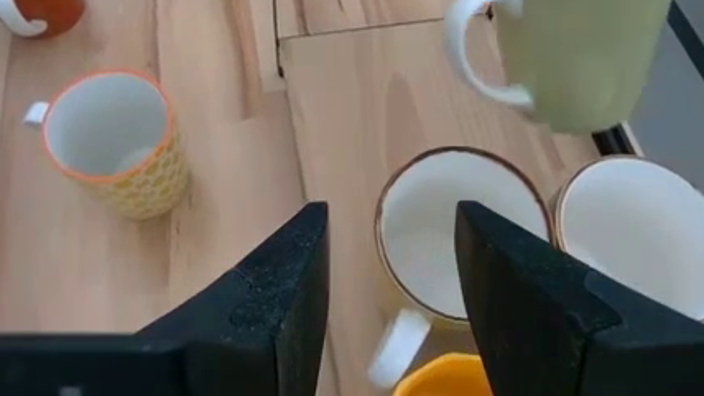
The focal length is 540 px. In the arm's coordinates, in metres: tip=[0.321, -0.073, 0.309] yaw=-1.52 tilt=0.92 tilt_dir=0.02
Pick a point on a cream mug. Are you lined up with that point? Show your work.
Cream mug: pixel (423, 222)
Spot straight below the gripper: (343, 386)
Offset right in the picture ≈ 0.036 m
Offset up in the picture ≈ 0.066 m
Picture right, in the arm's axes = (cos(yaw), sin(yaw)) = (cos(-1.52), sin(-1.52)) = (0.051, -0.999)
Picture up, in the arm's axes = (-sin(yaw), cos(yaw)) = (0.999, 0.051)
Move = offset right × picture right + offset up × picture up = 0.036 × (0.051, -0.999) + 0.066 × (0.999, 0.051) = (0.068, -0.033) m
Goal = tip + move = (0.321, -0.073) + (0.068, -0.033) = (0.389, -0.106) m
Length of the move = √(0.068² + (-0.033)²) = 0.076 m
Lined up (within 0.02 m)? 0.076 ≥ 0.02, so no
